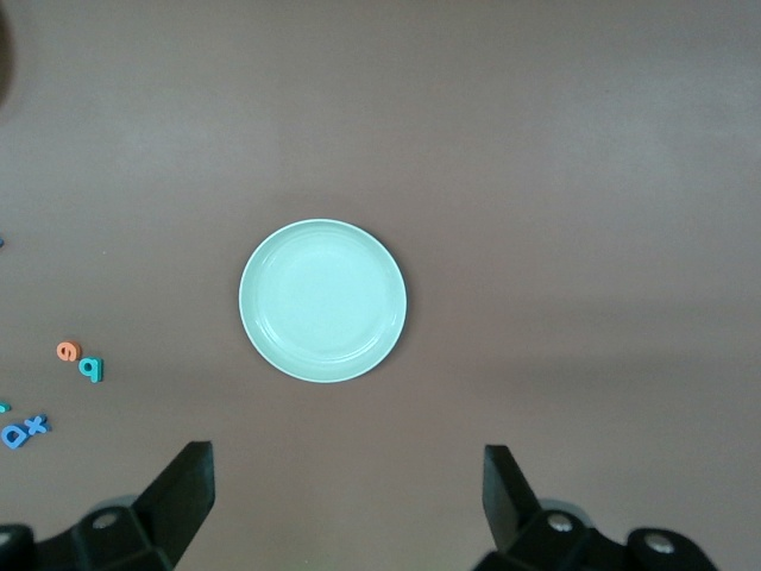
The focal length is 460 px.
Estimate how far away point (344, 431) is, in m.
0.598
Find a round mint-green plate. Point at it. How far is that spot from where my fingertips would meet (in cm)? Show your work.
Where the fingertips would meet: pixel (353, 454), depth ≈ 16.4 cm
Round mint-green plate: pixel (324, 296), depth ≈ 56.0 cm
Ahead = object depth - fingertip depth = 56.0 - 16.4 = 39.6 cm
Right of the fingertips ≈ -6.1 cm
Down from the fingertips ≈ -4.8 cm
Total distance = √(ahead² + right² + down²) = √(39.6² + (-6.1)² + (-4.8)²) = 40.4 cm
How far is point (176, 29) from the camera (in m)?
0.519
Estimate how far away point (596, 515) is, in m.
0.604
